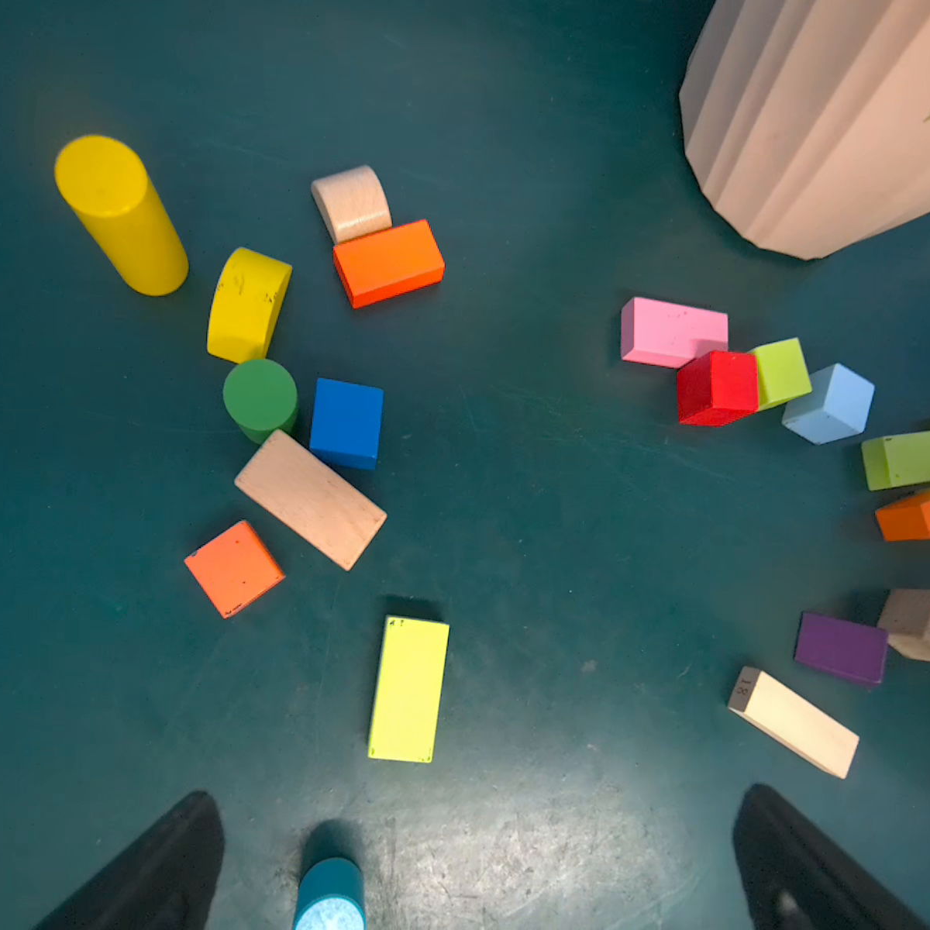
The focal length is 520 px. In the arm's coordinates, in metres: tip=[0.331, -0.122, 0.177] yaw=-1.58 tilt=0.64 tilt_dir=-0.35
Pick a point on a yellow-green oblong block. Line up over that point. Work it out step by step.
Yellow-green oblong block: pixel (411, 690)
Spot straight below the gripper: (396, 668)
Error right in the picture ≈ 0.007 m
Error up in the picture ≈ -0.010 m
Picture right, in the arm's axes = (cos(yaw), sin(yaw)) = (cos(-1.58), sin(-1.58)) = (-0.009, -1.000)
Picture up, in the arm's axes = (-sin(yaw), cos(yaw)) = (1.000, -0.009)
Move = error right × picture right + error up × picture up = 0.007 × (-0.009, -1.000) + (-0.010) × (1.000, -0.009) = (-0.010, -0.007) m
Goal = tip + move = (0.331, -0.122) + (-0.010, -0.007) = (0.321, -0.129) m
Distance to move = √((-0.010)² + (-0.007)²) = 0.012 m
Already lined up (within 0.02 m)? 0.012 < 0.02, so yes
